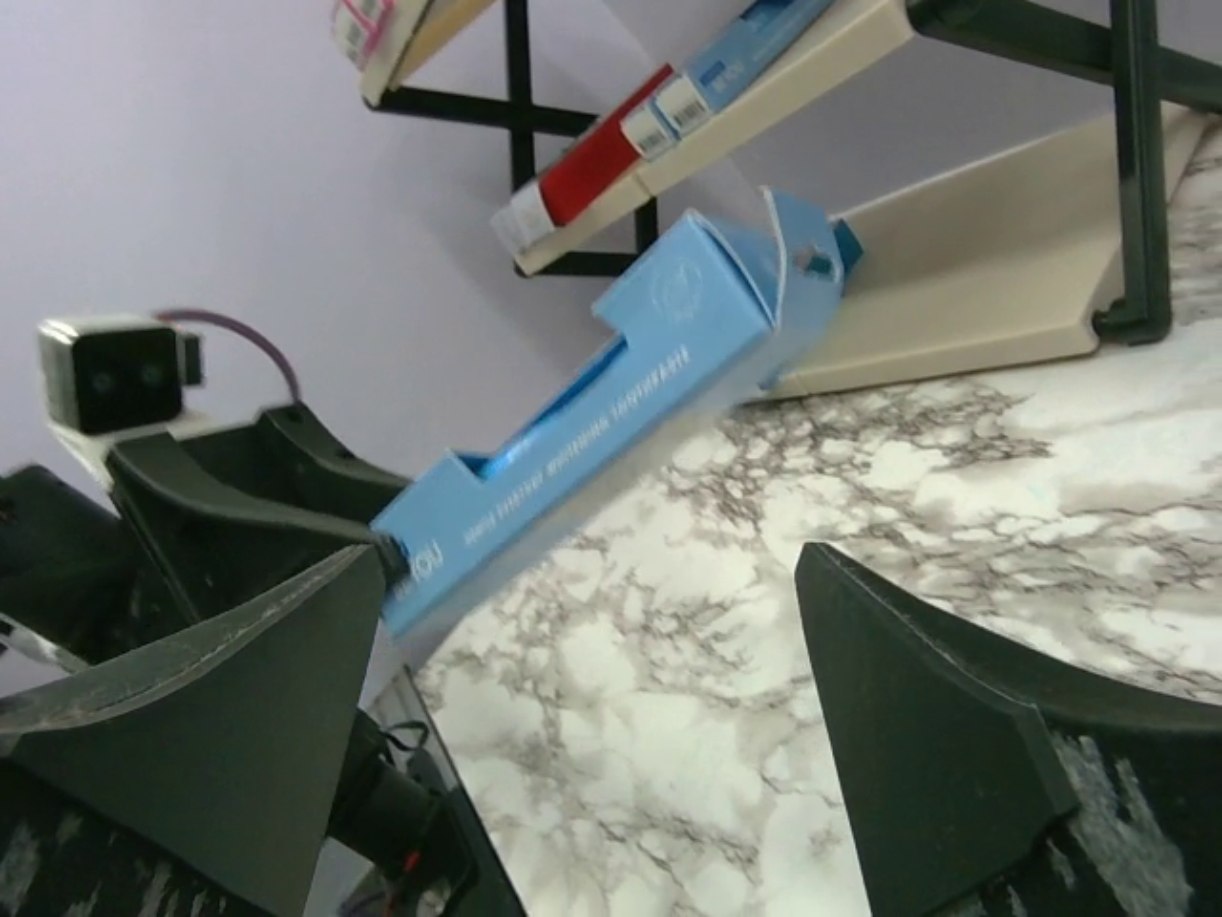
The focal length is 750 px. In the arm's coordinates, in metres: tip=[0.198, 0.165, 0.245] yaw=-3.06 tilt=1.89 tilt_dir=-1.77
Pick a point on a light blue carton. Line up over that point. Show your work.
Light blue carton: pixel (722, 304)
Going straight down, the gripper lands: below the image
Error right in the image ≈ 0.050 m
Error up in the image ≈ 0.030 m
Image right, in the arm's axes = (cos(yaw), sin(yaw)) = (cos(-3.06), sin(-3.06)) = (-0.997, -0.082)
Image up, in the arm's axes = (-sin(yaw), cos(yaw)) = (0.082, -0.997)
Move = error right × image right + error up × image up = 0.050 × (-0.997, -0.082) + 0.030 × (0.082, -0.997) = (-0.047, -0.034) m
Target = tip + move = (0.198, 0.165) + (-0.047, -0.034) = (0.151, 0.131) m
Length of the move = √((-0.047)² + (-0.034)²) = 0.058 m
Already lined up (within 0.02 m)? 0.058 ≥ 0.02, so no
